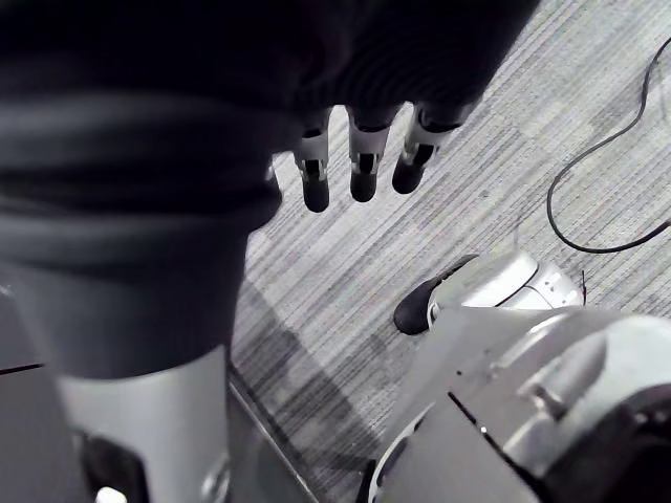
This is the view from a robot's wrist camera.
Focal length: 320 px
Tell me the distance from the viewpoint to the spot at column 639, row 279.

About 52.8cm from the camera.

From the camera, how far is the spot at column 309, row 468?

Its depth is about 64.0cm.

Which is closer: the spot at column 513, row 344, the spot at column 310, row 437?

That's the spot at column 513, row 344.

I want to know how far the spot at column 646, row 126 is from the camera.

About 53.2cm.

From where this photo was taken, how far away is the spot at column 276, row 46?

About 4.0cm from the camera.

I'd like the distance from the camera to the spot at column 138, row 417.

Somewhere near 7.0cm.

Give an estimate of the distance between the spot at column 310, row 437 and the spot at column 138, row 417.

Close to 65.5cm.

